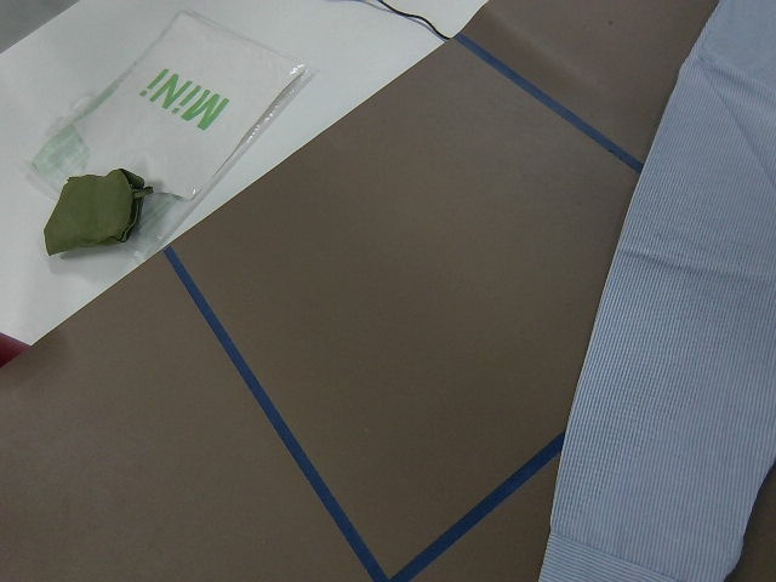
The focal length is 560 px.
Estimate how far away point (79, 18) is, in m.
0.98
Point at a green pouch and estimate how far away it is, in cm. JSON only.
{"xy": [98, 209], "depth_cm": 72.4}
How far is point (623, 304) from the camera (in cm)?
47.2
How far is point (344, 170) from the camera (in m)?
0.59
